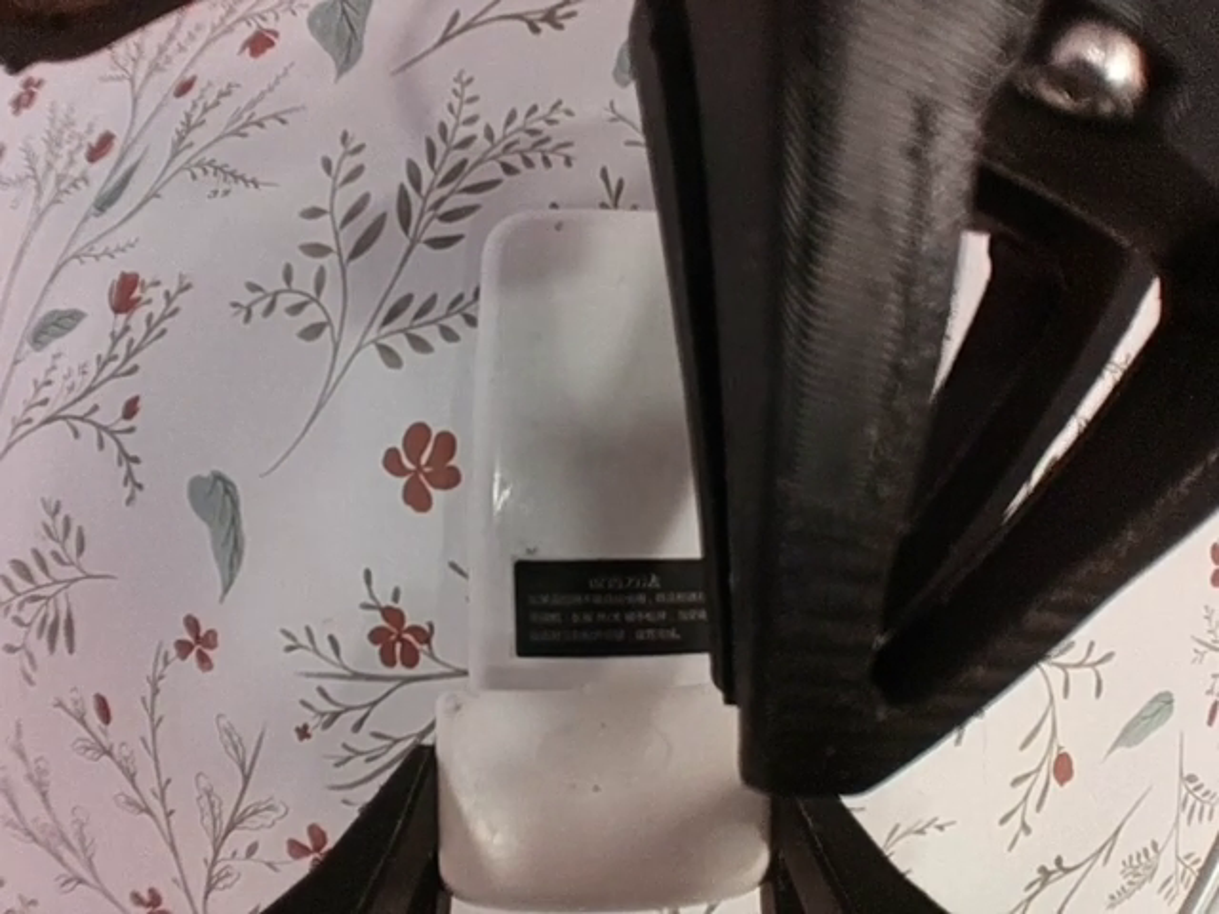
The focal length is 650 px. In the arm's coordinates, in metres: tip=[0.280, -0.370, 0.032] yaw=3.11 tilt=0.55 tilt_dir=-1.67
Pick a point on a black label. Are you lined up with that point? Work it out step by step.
Black label: at (606, 608)
Where the gripper would land: (606, 783)
Gap right in the image ~ 0.000 m
Gap up in the image ~ 0.026 m
Image right, in the arm's axes = (cos(yaw), sin(yaw)) = (cos(3.11), sin(3.11)) = (-1.000, 0.032)
Image up, in the arm's axes = (-sin(yaw), cos(yaw)) = (-0.032, -1.000)
Move = gap right * image right + gap up * image up = 0.000 * (-1.000, 0.032) + 0.026 * (-0.032, -1.000) = (-0.001, -0.026) m
Goal = tip + move = (0.280, -0.370) + (-0.001, -0.026) = (0.279, -0.396) m
Length of the move = sqrt((-0.001)**2 + (-0.026)**2) = 0.026 m
Lined up (within 0.02 m)? 0.026 >= 0.02, so no
